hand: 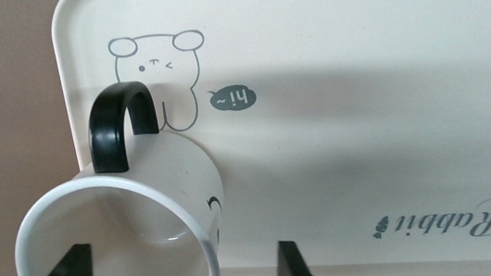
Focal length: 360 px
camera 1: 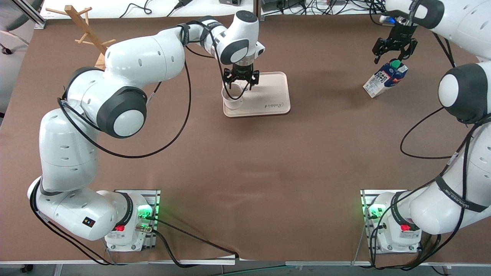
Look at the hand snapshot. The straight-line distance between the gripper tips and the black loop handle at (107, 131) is 6.7 cm.
